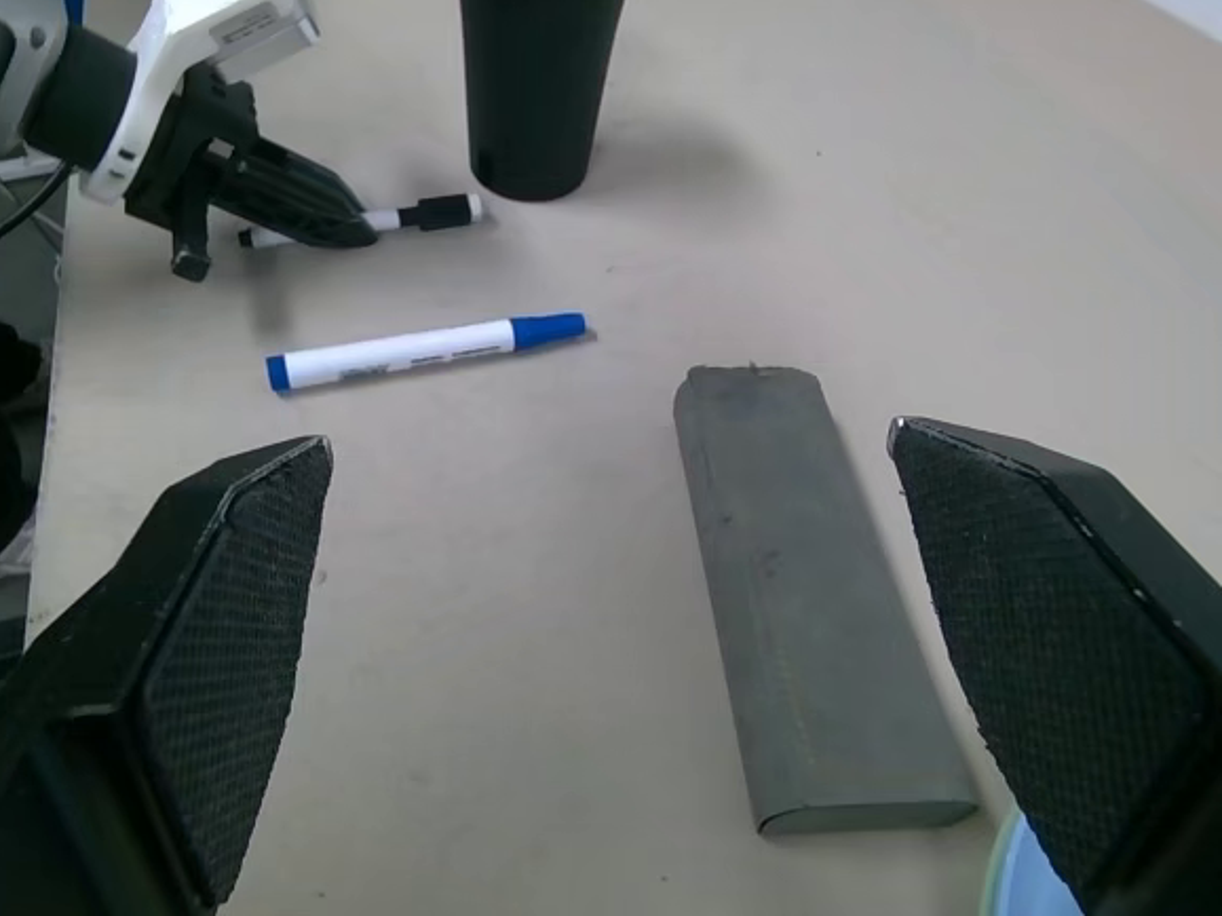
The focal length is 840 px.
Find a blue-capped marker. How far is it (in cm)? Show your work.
Location: (370, 357)
Edge pixels: (269, 375), (586, 323)
Apparent size = sqrt((586 - 269)^2 + (375 - 323)^2) = 321 px
Real size ≈ 12.6 cm
Depth = focal length * real size / apparent size = 840 * 12.6 / 321 = 33.0 cm
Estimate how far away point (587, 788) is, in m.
0.227
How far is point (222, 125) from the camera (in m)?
0.329
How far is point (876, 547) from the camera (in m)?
0.265
